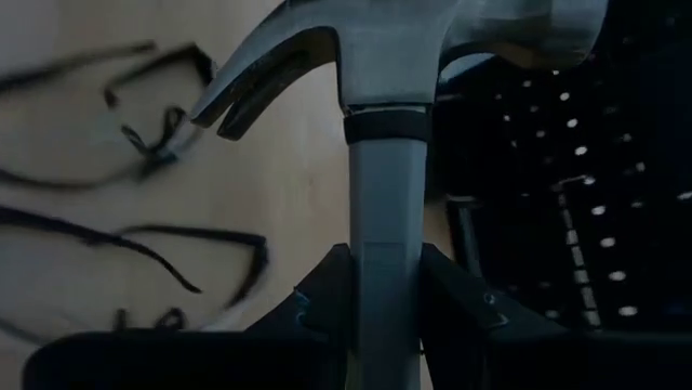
In a straight line, how far is the hammer from the fingertips?
Options: 12.0 cm | 6.1 cm | 23.6 cm | 3.1 cm
6.1 cm
how far the grey shaft located at 387,160 from gripper fingers
Options: 1.7 cm | 7.1 cm | 14.4 cm | 3.5 cm
3.5 cm
